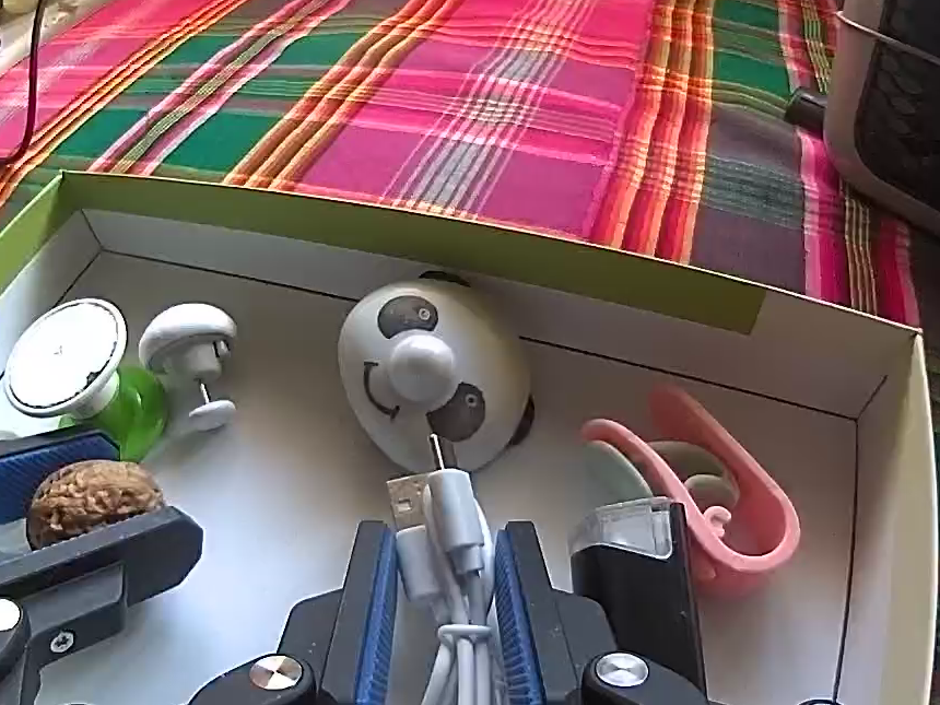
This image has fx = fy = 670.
the pink clip distance from viewpoint:
11.7 cm
the white panda-shaped gadget distance from viewpoint:
13.6 cm
the white panda-shaped gadget width (real):
3.7 cm
